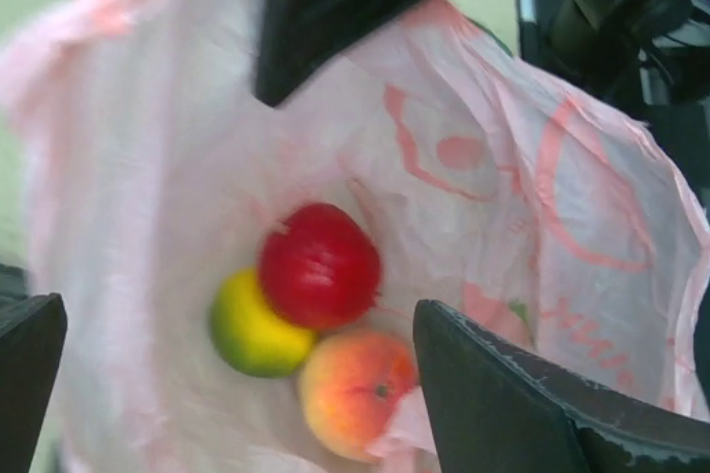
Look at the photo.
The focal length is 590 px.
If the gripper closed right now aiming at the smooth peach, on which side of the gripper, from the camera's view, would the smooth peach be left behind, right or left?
right
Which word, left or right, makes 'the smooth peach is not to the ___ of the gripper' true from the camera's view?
left
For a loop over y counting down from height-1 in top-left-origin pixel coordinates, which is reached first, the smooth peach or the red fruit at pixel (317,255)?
the smooth peach
